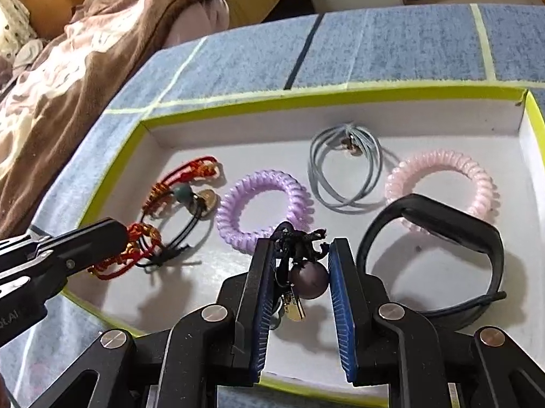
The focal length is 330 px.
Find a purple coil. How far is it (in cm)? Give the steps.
Pixel: (266, 180)
Endpoints: (217, 228), (306, 190)
Apparent span = √((306 - 217)² + (228 - 190)²) = 97 px
True span ≈ 5.6 cm
Distance = focal length × true span / apparent span = 330 × 5.6 / 97 = 19.1 cm
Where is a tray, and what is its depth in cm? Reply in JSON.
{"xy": [494, 124], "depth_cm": 16.4}
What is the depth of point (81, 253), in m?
0.14
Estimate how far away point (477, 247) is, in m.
0.12
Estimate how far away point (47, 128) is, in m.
0.57
